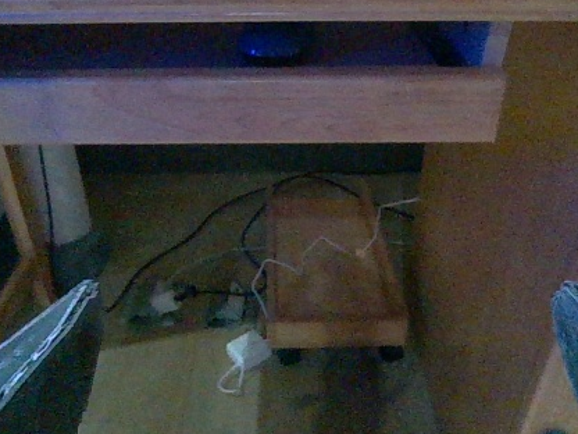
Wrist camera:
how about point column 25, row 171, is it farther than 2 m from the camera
No.
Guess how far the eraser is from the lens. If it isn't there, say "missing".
missing
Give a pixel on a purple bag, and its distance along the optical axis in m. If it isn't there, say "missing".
missing
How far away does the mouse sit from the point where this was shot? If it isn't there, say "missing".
About 0.363 m.
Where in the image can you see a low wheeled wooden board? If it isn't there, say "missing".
column 331, row 263
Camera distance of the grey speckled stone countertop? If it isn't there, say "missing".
missing
